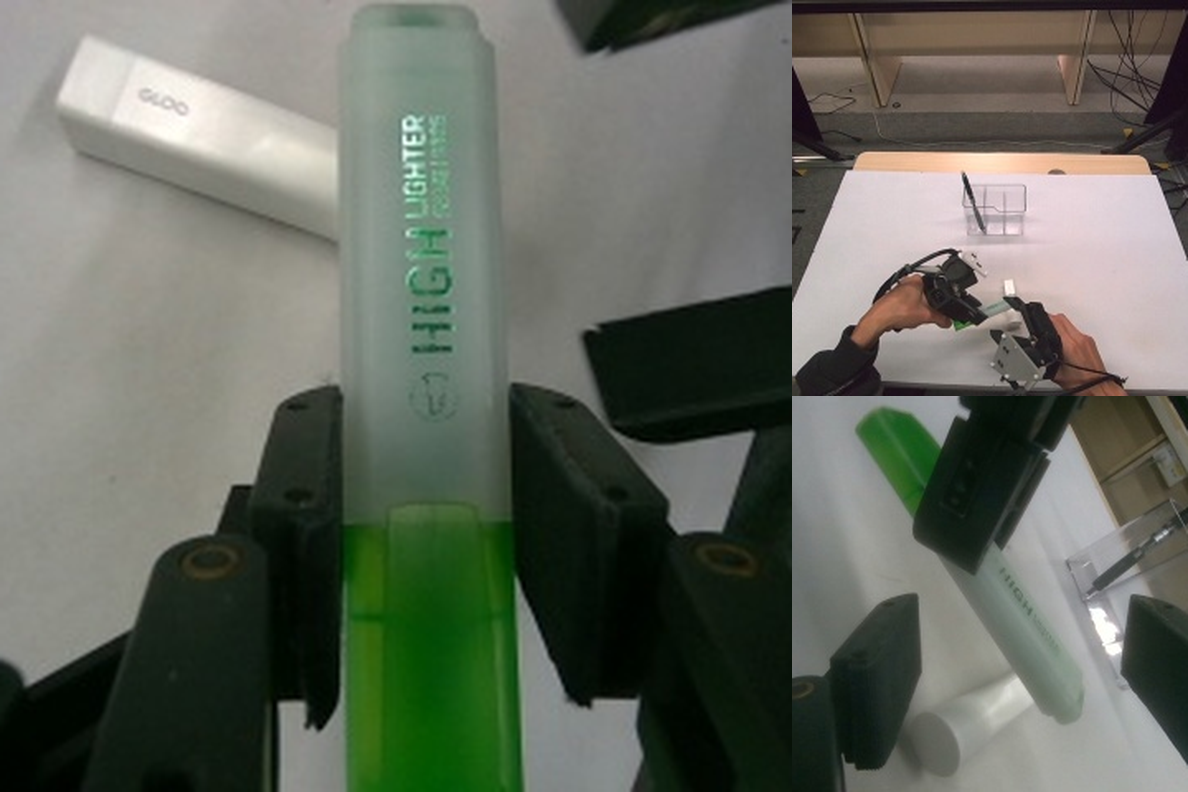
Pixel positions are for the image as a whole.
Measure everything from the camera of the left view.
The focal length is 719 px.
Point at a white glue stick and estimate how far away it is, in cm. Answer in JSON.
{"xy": [199, 140], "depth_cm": 15.1}
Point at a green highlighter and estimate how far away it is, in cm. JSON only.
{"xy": [420, 278], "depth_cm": 8.6}
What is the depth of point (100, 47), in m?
0.150
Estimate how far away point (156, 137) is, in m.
0.151
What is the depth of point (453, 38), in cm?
9.2
